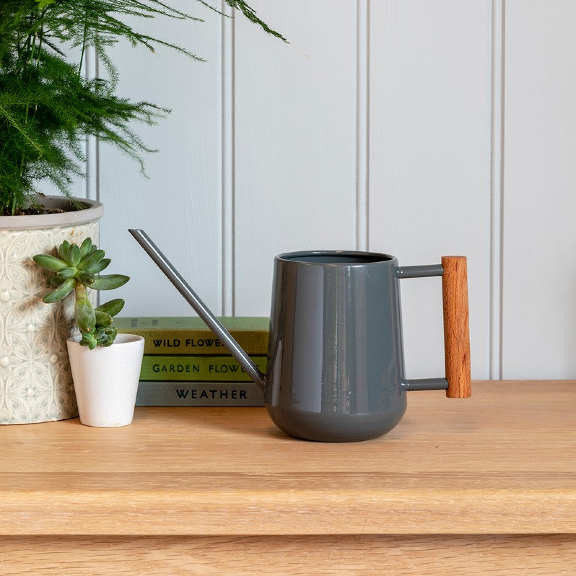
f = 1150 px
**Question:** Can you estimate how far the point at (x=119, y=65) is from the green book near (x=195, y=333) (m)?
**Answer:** Roughly 0.287 m

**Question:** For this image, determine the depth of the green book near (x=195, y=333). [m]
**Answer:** Roughly 1.019 m

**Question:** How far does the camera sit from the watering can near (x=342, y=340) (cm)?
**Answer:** Roughly 89.6 cm

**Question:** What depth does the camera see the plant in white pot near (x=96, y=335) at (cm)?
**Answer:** Roughly 94.4 cm

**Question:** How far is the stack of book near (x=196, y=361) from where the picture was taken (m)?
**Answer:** Roughly 1.022 m

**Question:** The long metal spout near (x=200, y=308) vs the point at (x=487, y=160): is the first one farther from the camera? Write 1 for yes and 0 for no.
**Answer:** 0

